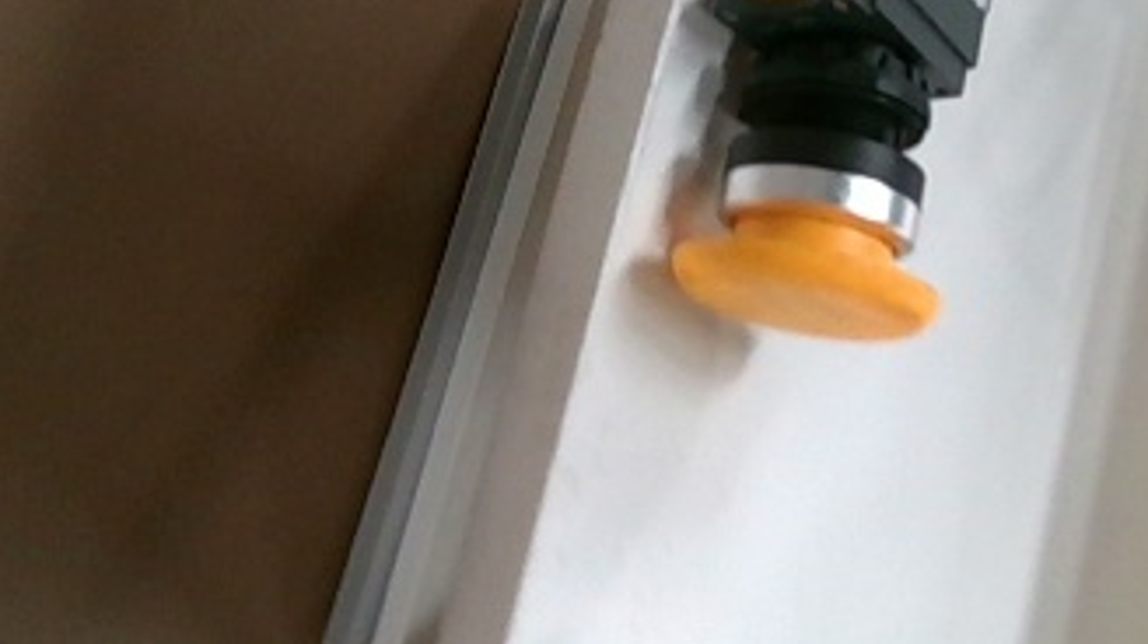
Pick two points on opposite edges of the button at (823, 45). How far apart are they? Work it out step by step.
Actual span ~ 4.2 cm
Endpoints: (723, 27), (971, 73)
Span in the image = sqrt((971 - 723)**2 + (73 - 27)**2) = 252 px
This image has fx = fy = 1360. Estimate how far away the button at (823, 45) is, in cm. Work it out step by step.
Depth = focal length * actual span / span in the image = 1360 * 4.2 / 252 = 22.7 cm
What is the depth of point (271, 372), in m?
0.408
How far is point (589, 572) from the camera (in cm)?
20.7
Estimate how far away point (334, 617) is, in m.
0.428
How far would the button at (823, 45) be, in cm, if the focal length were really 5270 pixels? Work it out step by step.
Depth = focal length * actual span / span in the image = 5270 * 4.2 / 252 = 87.8 cm
